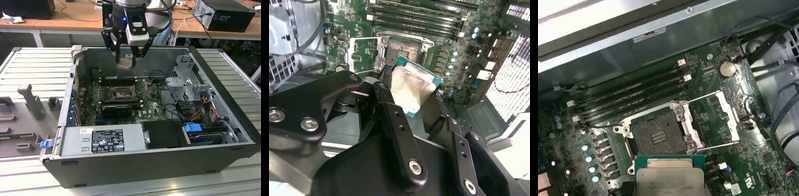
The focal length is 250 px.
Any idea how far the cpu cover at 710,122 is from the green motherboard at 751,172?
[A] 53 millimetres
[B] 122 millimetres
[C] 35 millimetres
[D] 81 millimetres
[D] 81 millimetres

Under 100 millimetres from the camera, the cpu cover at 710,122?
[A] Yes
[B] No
[B] No

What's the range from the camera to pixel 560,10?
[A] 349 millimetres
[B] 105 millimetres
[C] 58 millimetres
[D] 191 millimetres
[A] 349 millimetres

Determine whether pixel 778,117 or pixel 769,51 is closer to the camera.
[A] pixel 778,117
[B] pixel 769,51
[A] pixel 778,117

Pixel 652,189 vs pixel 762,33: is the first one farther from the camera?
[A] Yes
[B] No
[B] No

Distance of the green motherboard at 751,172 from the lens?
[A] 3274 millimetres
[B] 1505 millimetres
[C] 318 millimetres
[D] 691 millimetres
[C] 318 millimetres

